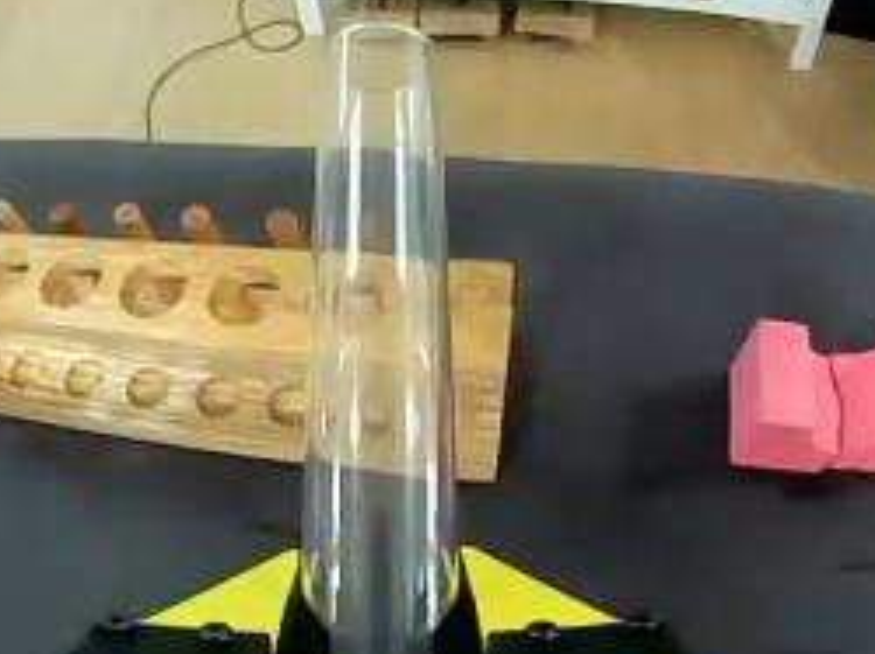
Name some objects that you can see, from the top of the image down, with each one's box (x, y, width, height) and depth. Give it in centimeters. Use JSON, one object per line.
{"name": "cardboard box", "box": [511, 0, 87, 42], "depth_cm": 153.8}
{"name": "pink block", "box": [728, 318, 112, 154], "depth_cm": 22.3}

